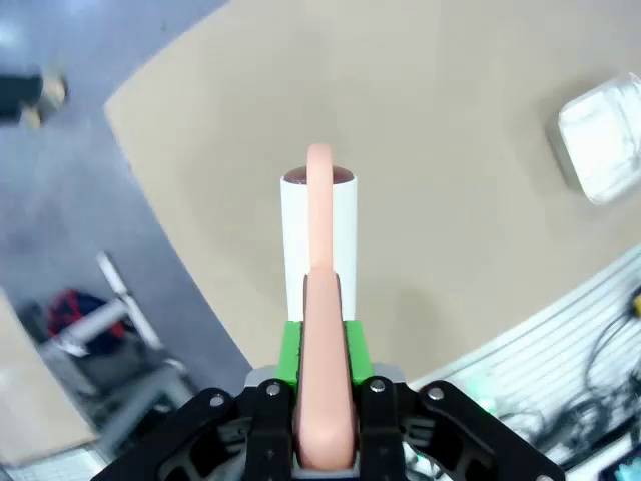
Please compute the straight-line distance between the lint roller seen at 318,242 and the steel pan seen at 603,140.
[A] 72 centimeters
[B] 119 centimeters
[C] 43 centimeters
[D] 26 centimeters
C
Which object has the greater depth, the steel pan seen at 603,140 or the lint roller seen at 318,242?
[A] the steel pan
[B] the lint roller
A
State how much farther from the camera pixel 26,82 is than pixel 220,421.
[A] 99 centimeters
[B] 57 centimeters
A
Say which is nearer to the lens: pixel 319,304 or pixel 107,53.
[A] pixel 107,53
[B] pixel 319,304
B
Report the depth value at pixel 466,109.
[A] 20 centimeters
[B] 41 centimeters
B
